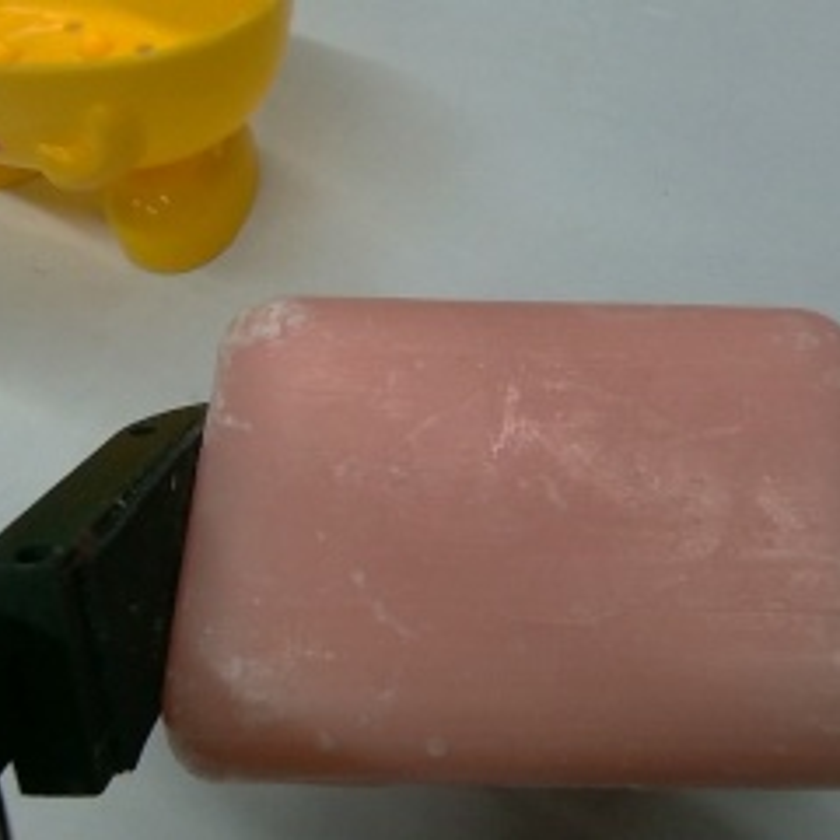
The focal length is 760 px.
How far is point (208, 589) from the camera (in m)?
0.073
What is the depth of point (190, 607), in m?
0.073
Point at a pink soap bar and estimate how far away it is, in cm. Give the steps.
Pixel: (554, 575)
Endpoints: (556, 780), (565, 304)
Apparent span = sqrt((565 - 556)**2 + (780 - 304)**2) = 476 px
Real span ~ 4.9 cm
Distance from the camera = focal length * real span / apparent span = 760 * 4.9 / 476 = 7.8 cm
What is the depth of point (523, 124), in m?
0.189
